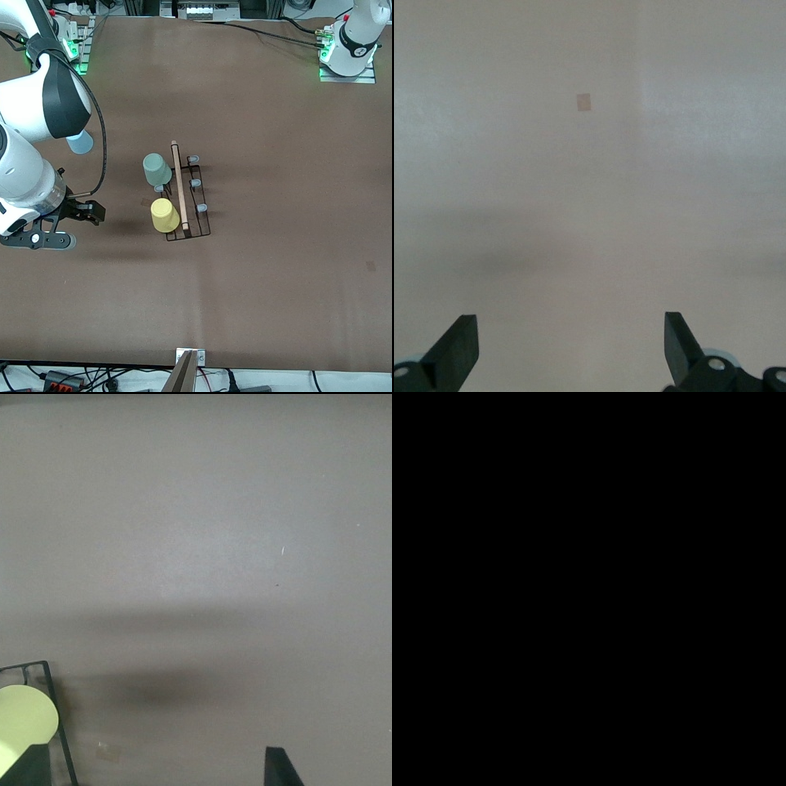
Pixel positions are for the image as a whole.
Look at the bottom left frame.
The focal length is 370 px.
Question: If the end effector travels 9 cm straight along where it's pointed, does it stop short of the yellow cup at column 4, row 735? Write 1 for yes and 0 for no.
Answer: 1

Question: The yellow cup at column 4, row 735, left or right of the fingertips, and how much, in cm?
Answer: left by 14.4 cm

